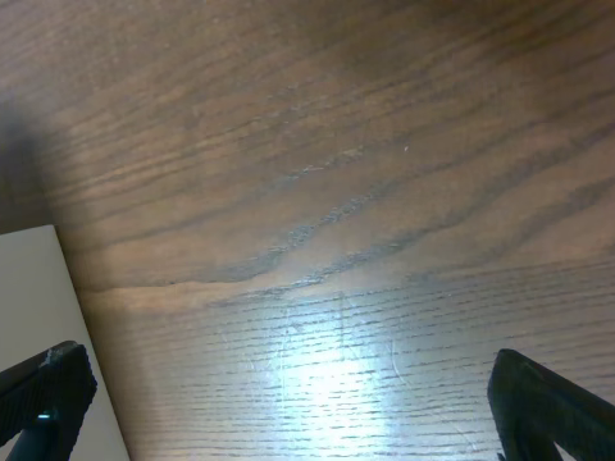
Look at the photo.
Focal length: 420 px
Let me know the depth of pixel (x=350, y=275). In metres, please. 0.206 metres.
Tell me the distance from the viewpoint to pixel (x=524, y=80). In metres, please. 0.172 metres.
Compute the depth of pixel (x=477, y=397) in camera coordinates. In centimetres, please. 20.0 centimetres.
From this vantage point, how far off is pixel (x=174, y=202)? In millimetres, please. 225 millimetres.
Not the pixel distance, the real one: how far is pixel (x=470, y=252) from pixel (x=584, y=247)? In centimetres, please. 4.4 centimetres.
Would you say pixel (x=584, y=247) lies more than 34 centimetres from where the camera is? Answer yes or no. No.
